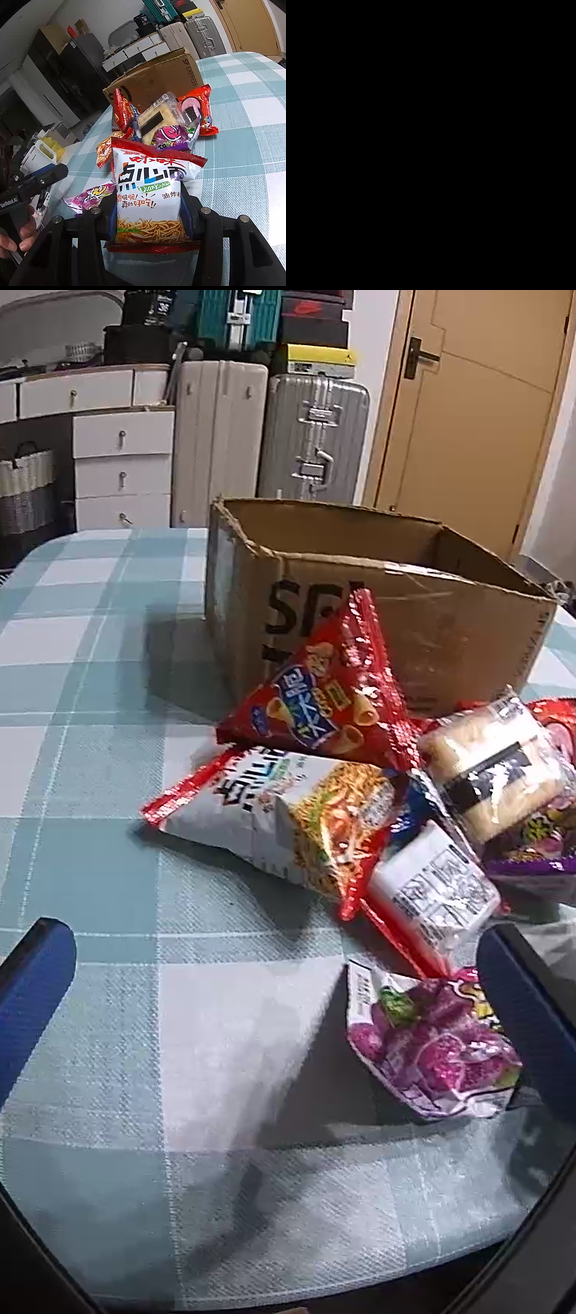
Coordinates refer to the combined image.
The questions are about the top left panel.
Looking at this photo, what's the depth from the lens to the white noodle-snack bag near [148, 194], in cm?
8.1 centimetres
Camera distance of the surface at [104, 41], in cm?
185.0 centimetres
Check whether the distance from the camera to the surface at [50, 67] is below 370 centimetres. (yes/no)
yes
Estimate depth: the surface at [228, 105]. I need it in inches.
7.8 inches
